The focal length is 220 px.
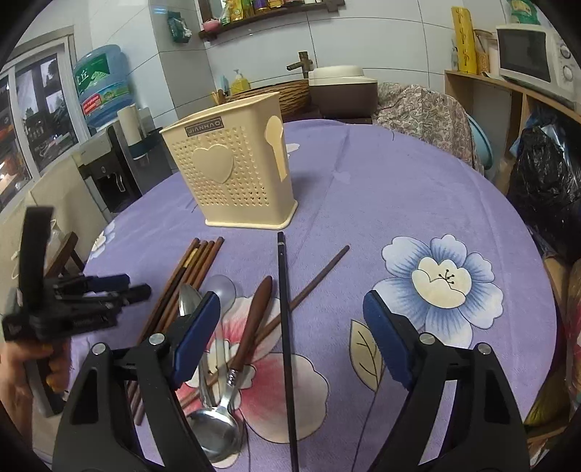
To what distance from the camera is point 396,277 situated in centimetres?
19.3

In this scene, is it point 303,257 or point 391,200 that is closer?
point 303,257

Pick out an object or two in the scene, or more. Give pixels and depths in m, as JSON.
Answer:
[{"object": "cream holder", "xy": [232, 174], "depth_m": 0.240}]

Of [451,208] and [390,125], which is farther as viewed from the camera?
[390,125]

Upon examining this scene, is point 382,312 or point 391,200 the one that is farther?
point 391,200

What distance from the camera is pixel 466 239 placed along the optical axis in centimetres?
19.9

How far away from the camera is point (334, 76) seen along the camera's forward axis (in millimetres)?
552

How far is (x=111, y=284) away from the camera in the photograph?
0.20m

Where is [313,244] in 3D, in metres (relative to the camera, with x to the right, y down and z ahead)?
(0.025, 0.011, 0.247)

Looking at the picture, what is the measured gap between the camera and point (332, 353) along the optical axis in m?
0.15

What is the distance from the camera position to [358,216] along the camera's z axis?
266mm

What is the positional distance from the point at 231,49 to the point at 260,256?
49.32 inches

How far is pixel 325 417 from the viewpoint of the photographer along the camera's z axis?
4.55 inches

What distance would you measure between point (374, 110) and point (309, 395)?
2.620 feet

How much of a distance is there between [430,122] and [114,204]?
1.44 m

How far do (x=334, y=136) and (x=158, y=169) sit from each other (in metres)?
0.87

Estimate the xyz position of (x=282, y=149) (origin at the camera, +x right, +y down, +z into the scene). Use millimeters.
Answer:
(-10, -98, 248)

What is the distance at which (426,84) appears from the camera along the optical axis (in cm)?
81.3
